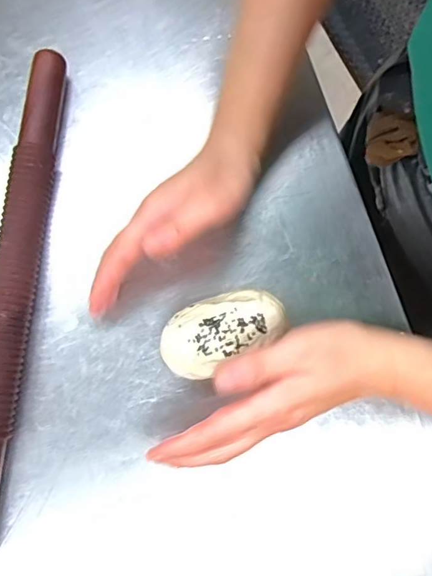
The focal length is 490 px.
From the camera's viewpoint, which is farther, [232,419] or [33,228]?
[33,228]

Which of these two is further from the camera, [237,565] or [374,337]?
[237,565]

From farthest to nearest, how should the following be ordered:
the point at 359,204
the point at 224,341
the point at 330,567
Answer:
the point at 359,204 > the point at 330,567 > the point at 224,341

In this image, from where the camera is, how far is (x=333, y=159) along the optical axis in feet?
1.394

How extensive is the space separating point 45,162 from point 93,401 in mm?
193

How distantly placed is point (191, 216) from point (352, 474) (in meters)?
0.260

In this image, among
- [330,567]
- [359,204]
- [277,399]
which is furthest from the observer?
[359,204]

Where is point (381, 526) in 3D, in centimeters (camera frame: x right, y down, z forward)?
(13.1, 19.0, 39.5)

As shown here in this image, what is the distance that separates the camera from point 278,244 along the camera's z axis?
415 millimetres

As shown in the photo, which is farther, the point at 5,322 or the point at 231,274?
the point at 231,274

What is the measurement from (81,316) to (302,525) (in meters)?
0.243

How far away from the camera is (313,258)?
414 mm

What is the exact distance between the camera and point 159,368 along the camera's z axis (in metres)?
0.385

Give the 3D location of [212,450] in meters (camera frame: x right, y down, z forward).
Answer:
(-0.002, 0.102, 0.308)

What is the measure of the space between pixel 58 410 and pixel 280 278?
0.205 meters

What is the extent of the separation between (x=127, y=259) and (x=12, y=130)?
0.181 meters

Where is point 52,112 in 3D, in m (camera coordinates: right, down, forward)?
(-0.134, -0.143, 0.400)

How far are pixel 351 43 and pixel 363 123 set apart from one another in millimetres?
316

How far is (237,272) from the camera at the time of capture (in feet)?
1.338

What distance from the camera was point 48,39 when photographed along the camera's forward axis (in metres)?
0.439

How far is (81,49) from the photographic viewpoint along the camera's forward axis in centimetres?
44.0

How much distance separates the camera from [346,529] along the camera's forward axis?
39.5 centimetres

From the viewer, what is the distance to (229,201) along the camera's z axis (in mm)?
334
